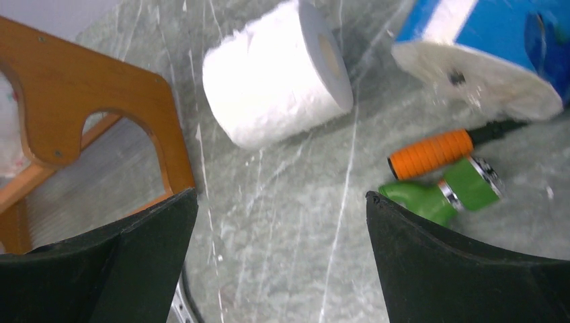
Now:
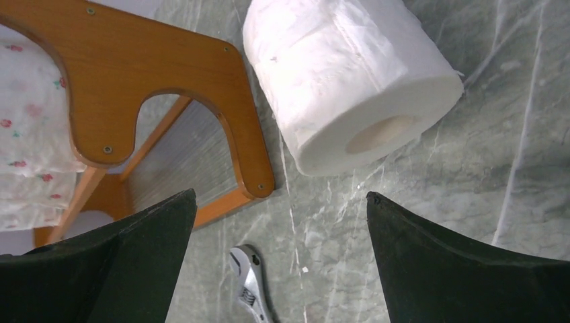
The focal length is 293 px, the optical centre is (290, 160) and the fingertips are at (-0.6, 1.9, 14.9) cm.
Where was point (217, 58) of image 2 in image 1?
[149, 87]
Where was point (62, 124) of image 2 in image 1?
[11, 131]
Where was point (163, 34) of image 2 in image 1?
[104, 63]
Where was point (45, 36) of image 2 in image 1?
[2, 55]
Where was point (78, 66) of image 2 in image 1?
[31, 83]
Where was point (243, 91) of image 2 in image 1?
[171, 116]
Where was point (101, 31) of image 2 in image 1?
[51, 56]
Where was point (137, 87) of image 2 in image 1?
[82, 104]
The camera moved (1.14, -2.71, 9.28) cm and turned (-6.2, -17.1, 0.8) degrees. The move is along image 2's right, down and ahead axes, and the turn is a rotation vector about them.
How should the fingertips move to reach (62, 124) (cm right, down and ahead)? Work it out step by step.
Match in image 1: (11, 131)
Lens distortion: small
Without the rotation = (11, 131) rotated by (6.2, 17.1, -0.8) degrees = (141, 110)
Disparity in x = 141 - 62 = 79 px
Pixels from centre = 141 - 290 = -149 px
Depth = (focal length * move right - pixels from centre * move ahead) / disparity = (293 * 1.14 - (-149) * 9.28) / 79 = (334.02 - (-1382.72)) / 79 = 1716.74 / 79 = 21.7 cm
Right of the camera: about -17.1 cm
Down from the camera: about -2.6 cm
From the fingertips = (right, down, depth) - fingertips = (-17.1, -2.6, 21.7) - (-0.6, 1.9, 14.9) = (-16.5, -4.5, 6.8) cm
Would closing now pinch that exact spot? no
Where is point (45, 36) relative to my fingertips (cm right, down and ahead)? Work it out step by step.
Match in image 1: (2, 55)
Lens distortion: small
Without the rotation = (2, 55) rotated by (6.2, 17.1, -0.8) degrees = (130, 46)
Disparity in x = 130 - 45 = 85 px
Pixels from centre = 130 - 290 = -160 px
Depth = (focal length * move right - pixels from centre * move ahead) / disparity = (293 * 1.14 - (-160) * 9.28) / 85 = (334.02 - (-1484.8)) / 85 = 1818.82 / 85 = 21.4 cm
Right of the camera: about -18.2 cm
Down from the camera: about -9.2 cm
From the fingertips = (right, down, depth) - fingertips = (-18.2, -9.2, 21.4) - (-0.6, 1.9, 14.9) = (-17.6, -11.1, 6.5) cm
Would closing now pinch that exact spot? no
